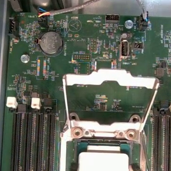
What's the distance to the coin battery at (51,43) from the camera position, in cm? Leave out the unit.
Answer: 16.8
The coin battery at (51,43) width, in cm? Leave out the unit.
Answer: 2.1
